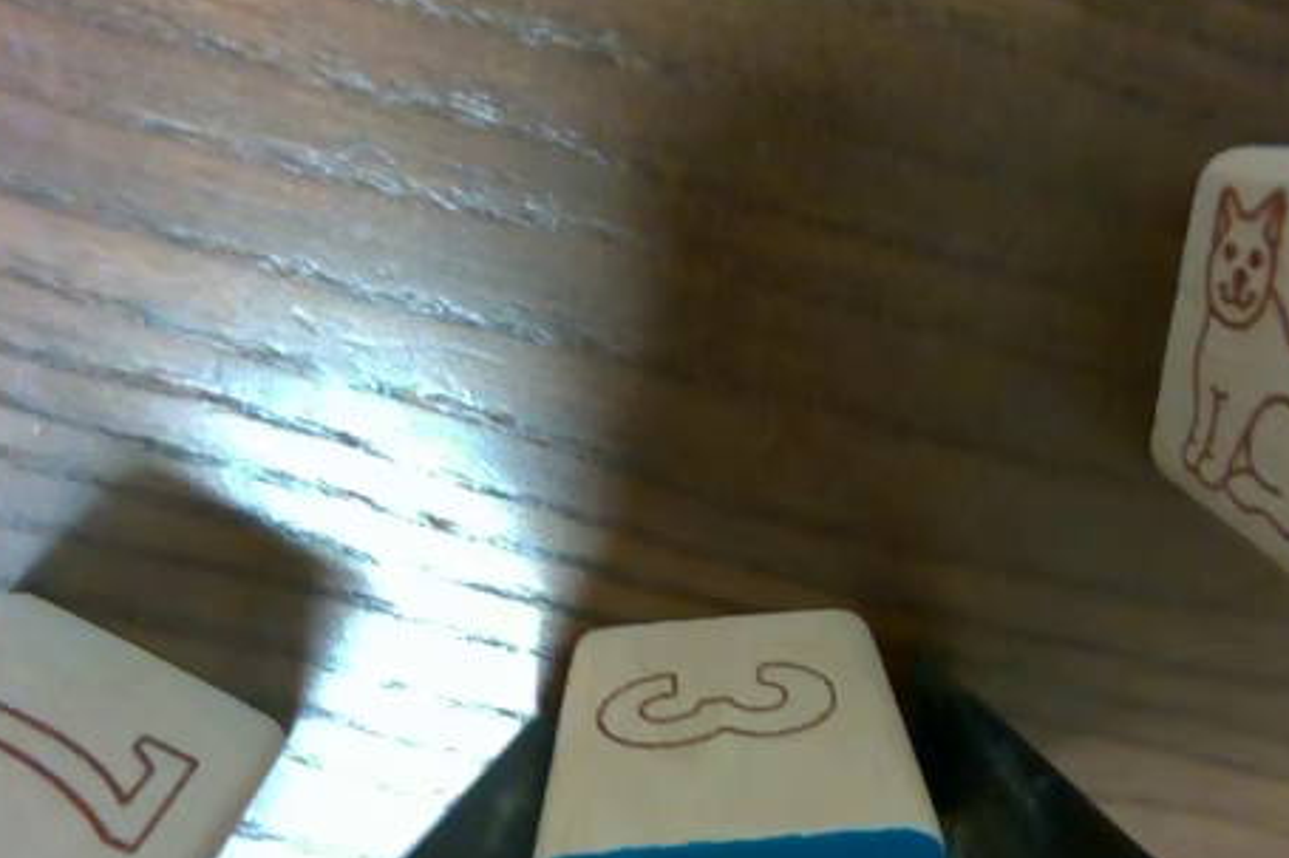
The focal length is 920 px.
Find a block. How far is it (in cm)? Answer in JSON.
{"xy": [737, 825], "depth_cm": 6.5}
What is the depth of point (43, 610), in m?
0.087
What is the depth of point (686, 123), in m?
0.075
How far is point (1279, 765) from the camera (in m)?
0.101
